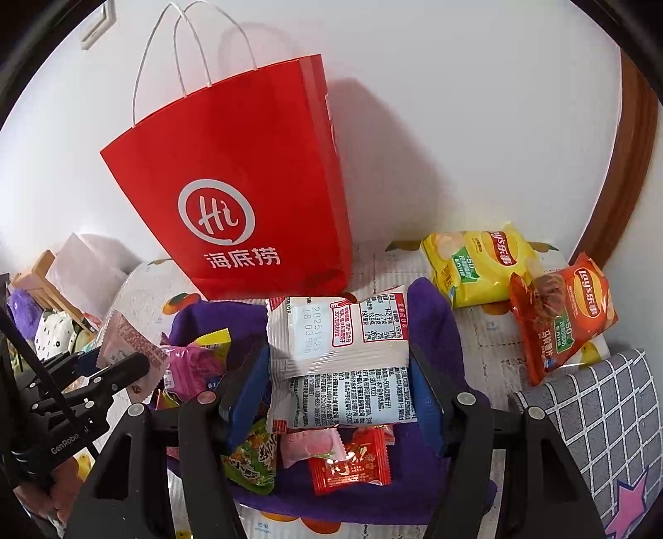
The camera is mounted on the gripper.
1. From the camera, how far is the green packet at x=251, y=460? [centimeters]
Close to 16.8 cm.
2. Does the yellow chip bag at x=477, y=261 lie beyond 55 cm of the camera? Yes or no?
no
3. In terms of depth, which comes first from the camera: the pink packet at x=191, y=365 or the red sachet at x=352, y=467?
The red sachet sits closer.
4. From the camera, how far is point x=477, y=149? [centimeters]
Around 26.3 cm.
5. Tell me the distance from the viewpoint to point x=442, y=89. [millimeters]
I'd say 211 mm.
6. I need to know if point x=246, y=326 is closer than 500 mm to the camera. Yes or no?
yes
